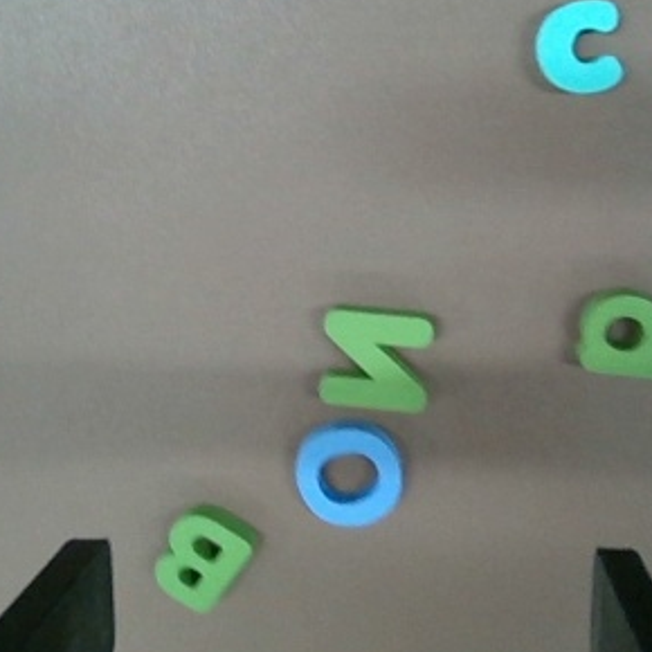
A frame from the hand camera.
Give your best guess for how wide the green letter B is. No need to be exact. 1 in
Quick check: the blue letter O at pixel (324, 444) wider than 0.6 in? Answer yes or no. yes
